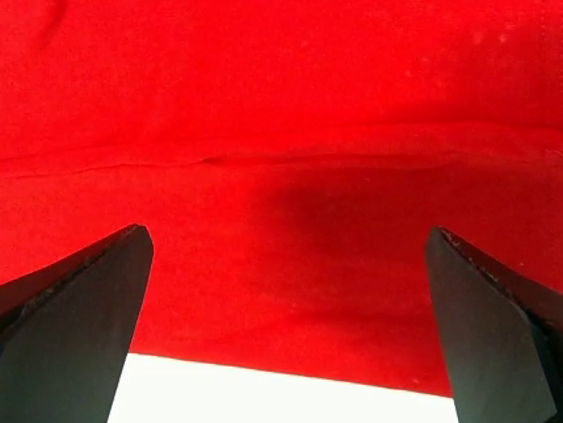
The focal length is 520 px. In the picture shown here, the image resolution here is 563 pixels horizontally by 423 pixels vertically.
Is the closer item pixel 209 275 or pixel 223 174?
pixel 223 174

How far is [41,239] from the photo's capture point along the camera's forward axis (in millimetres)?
276

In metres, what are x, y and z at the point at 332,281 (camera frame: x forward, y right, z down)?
(0.227, 0.023, 0.031)

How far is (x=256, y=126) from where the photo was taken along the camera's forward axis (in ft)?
0.679

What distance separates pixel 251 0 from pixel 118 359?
130 mm

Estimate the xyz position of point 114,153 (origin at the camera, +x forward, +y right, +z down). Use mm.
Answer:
(234, -75, -27)

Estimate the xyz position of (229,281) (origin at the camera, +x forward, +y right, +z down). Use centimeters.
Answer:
(24.6, -2.4, 3.3)

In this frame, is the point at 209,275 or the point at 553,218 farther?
the point at 209,275

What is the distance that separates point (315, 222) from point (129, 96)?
0.096 m

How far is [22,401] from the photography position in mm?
89

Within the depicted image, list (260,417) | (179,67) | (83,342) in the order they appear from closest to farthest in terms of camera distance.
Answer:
(83,342), (179,67), (260,417)

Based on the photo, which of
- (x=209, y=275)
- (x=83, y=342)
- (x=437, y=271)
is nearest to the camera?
(x=83, y=342)

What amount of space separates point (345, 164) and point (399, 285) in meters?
0.058

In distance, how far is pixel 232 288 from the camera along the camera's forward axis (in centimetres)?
24.7

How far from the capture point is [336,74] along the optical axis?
18.7 cm

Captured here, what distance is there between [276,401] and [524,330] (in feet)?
0.690

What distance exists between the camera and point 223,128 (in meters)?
0.212

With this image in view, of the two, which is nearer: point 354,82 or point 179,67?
point 354,82

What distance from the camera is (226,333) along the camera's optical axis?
262mm

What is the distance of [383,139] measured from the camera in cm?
19.1

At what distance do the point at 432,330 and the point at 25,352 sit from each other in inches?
6.81

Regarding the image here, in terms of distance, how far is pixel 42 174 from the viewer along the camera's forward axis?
25.5cm

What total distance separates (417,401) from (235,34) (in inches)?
7.23
